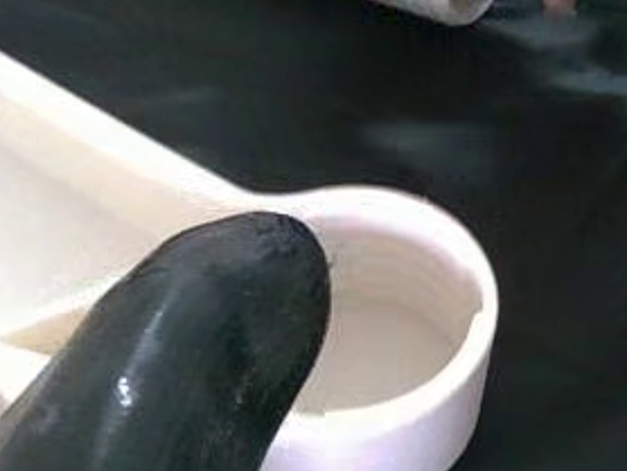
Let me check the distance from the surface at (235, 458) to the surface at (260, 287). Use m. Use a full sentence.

The estimated distance from the surface at (260, 287) to the surface at (235, 458) is 0.016 meters.

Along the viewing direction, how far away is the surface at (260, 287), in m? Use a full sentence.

The estimated depth of the surface at (260, 287) from the camera is 0.087 meters.

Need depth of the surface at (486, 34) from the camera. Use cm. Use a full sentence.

From the viewpoint of this photo, the surface at (486, 34) is 31.1 centimeters away.

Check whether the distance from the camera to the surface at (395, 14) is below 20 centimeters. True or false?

false

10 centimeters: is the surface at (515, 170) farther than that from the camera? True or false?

true

